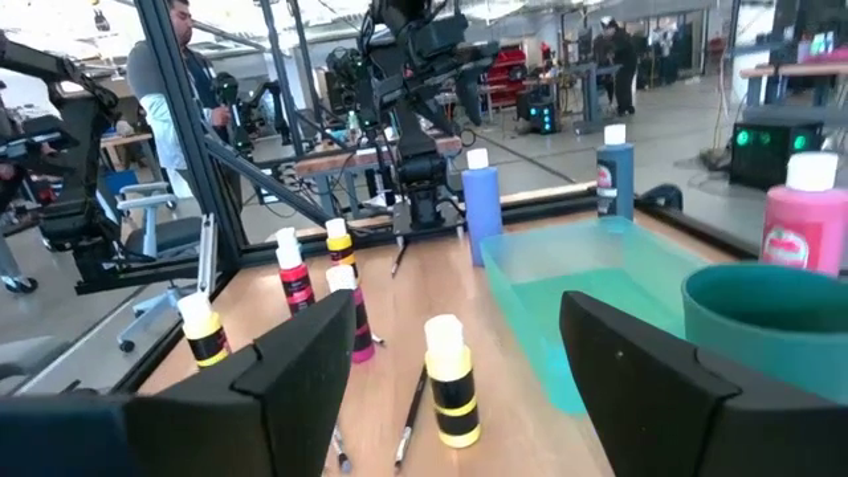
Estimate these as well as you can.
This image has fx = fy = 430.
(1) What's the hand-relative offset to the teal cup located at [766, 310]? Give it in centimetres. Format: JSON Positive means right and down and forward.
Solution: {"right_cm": 20.9, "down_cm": 8.5, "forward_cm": 14.3}
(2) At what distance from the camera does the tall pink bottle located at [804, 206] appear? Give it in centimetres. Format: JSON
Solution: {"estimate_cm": 32.2}
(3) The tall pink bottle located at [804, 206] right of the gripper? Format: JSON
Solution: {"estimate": true}
